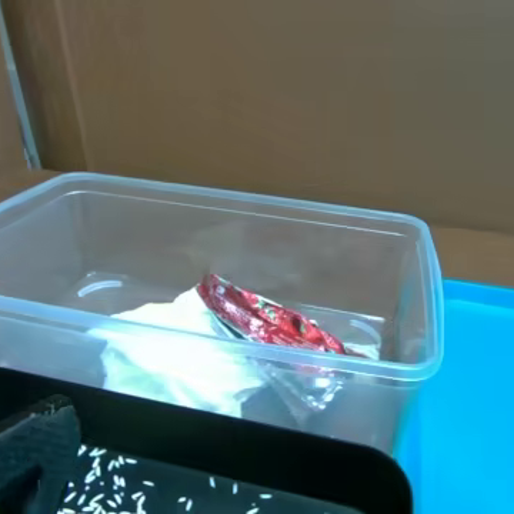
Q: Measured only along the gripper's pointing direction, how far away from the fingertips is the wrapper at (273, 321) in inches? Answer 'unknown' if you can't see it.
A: 7.8 inches.
